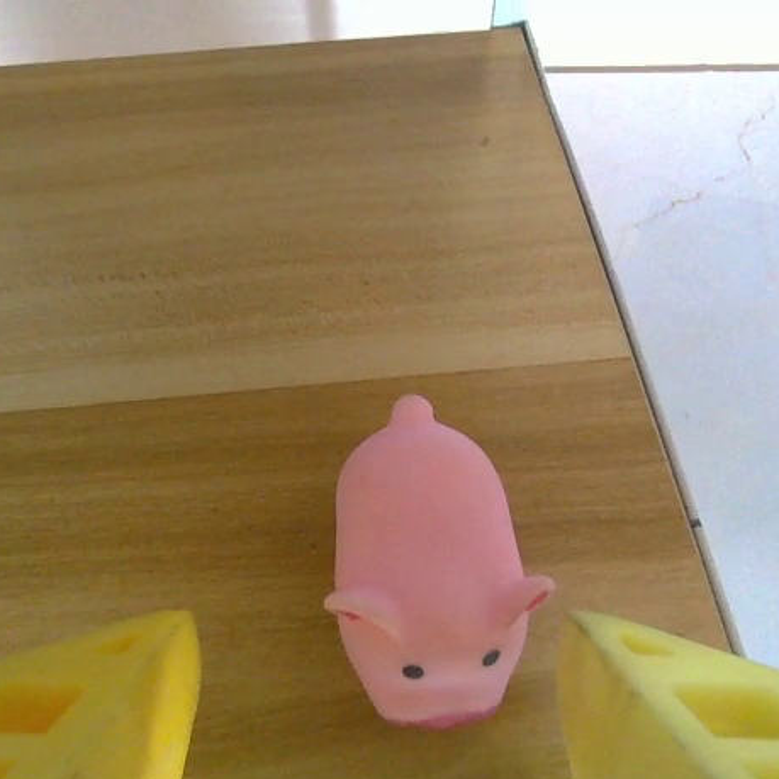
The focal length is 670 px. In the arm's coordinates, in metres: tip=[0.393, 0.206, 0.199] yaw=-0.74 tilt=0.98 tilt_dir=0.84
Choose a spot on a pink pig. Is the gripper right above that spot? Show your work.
Pink pig: pixel (433, 569)
Going straight down, the gripper lands at: (379, 645)
Offset right in the picture ≈ 0.008 m
Offset up in the picture ≈ 0.010 m
Picture right, in the arm's axes = (cos(yaw), sin(yaw)) = (cos(-0.74), sin(-0.74)) = (0.738, -0.674)
Picture up, in the arm's axes = (-sin(yaw), cos(yaw)) = (0.674, 0.738)
Move = offset right * picture right + offset up * picture up = 0.008 * (0.738, -0.674) + 0.010 * (0.674, 0.738) = (0.013, 0.002) m
New position = tip + move = (0.393, 0.206) + (0.013, 0.002) = (0.406, 0.208) m
Distance to move = sqrt(0.013^2 + 0.002^2) = 0.013 m
Lined up (within 0.02 m)? 0.013 < 0.02, so yes
